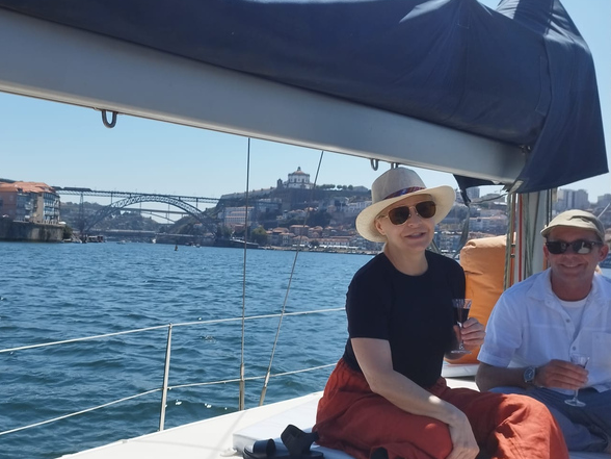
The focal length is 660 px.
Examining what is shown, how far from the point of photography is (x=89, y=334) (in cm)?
1151

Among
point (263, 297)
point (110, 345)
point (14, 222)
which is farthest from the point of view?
point (14, 222)

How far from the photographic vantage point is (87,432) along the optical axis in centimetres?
508

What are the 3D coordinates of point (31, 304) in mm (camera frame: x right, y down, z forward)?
(-7315, 1999, 17311)

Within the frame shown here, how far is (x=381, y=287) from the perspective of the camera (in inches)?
62.9

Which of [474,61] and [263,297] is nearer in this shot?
[474,61]

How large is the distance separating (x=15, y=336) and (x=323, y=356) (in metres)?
6.33

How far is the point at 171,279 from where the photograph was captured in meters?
26.0

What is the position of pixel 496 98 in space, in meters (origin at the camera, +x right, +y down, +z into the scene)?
(0.57, -0.39, 2.00)

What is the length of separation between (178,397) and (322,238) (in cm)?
355

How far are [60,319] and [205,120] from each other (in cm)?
1419

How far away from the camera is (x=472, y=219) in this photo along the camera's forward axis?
10.3 feet

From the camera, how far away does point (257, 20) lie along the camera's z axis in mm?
1416

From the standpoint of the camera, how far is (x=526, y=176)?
229cm

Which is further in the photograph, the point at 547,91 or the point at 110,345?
the point at 110,345

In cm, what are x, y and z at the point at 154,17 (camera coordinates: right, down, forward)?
(-29, -41, 127)

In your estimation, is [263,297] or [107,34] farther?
[263,297]

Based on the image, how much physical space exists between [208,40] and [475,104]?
3.04ft

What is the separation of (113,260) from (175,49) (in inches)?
1598

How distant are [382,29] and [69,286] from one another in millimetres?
22787

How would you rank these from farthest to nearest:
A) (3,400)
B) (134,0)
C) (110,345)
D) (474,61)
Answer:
(110,345) → (3,400) → (474,61) → (134,0)

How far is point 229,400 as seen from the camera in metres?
6.21

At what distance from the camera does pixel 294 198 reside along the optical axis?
2940 mm
